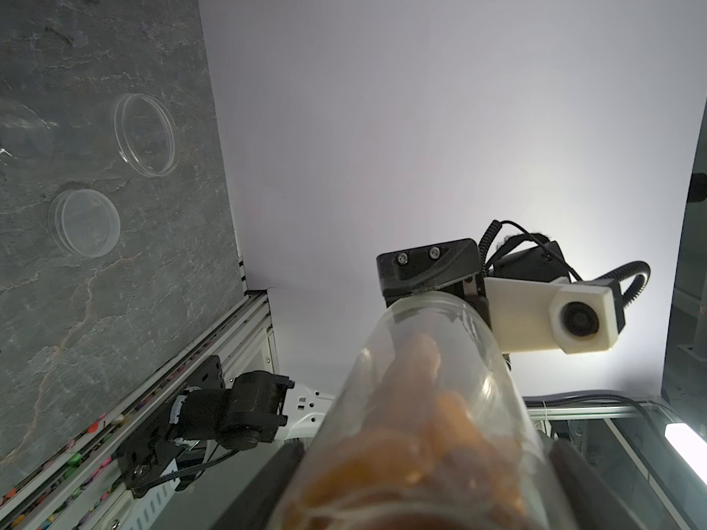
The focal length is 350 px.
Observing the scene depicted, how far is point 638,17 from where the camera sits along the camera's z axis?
54.7cm

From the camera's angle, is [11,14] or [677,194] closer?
[11,14]

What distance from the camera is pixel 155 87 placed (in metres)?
0.507

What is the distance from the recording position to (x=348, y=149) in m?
0.702

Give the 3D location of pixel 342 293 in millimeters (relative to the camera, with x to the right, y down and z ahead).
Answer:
(-17, 58, 796)

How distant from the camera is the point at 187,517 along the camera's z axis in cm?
54.6

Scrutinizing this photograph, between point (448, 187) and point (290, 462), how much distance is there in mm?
666

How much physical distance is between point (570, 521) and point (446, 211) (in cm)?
67.7

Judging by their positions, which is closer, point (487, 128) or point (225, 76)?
point (487, 128)

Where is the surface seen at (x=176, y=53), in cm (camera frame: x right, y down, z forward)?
(-24.2, -28.1, 55.0)

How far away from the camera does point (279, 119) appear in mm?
704

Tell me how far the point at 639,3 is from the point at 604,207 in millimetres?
343

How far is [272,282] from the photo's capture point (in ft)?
2.665

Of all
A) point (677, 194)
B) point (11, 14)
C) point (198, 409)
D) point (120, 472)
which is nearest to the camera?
point (11, 14)

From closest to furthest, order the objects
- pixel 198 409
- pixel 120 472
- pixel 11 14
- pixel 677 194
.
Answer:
pixel 11 14 → pixel 120 472 → pixel 198 409 → pixel 677 194

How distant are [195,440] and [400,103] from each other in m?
0.601

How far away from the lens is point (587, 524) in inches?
2.46

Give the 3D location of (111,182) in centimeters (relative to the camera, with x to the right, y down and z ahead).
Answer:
(-25.7, -8.5, 44.0)

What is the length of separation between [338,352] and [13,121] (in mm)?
629

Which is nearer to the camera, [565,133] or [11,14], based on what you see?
[11,14]

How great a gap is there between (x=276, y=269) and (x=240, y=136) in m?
0.257

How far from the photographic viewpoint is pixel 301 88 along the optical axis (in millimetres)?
682

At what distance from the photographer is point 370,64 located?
2.138 ft
